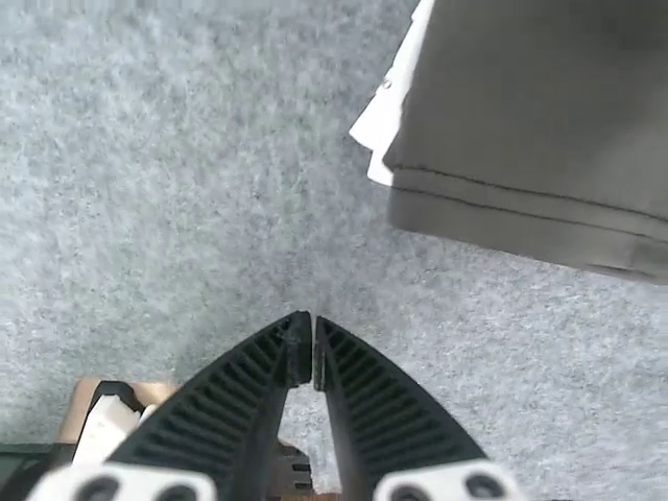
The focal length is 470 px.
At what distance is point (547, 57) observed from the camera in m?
0.134

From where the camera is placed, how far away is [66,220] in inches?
8.38

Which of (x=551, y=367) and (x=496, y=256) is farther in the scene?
(x=551, y=367)

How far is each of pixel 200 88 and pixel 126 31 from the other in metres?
0.032

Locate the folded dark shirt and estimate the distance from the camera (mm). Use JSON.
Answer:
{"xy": [543, 125], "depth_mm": 139}

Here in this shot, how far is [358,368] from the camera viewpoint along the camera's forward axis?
11.0 cm

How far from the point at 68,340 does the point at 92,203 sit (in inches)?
3.31

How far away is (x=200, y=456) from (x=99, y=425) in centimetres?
20.5

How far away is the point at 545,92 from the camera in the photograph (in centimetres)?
13.7

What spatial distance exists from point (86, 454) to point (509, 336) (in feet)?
0.765

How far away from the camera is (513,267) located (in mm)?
212

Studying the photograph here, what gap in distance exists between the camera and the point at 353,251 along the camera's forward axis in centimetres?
21.1

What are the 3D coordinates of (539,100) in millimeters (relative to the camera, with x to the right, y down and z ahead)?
(57, -44, 138)

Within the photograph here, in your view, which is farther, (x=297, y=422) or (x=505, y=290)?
(x=297, y=422)

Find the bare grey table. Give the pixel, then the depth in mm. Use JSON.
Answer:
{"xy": [158, 157], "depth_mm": 196}

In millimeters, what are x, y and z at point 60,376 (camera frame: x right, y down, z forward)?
(-155, 68, 258)

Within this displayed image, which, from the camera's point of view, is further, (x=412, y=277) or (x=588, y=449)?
(x=588, y=449)

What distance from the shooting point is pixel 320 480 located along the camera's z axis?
286 millimetres

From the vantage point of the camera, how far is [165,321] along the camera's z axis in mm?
234
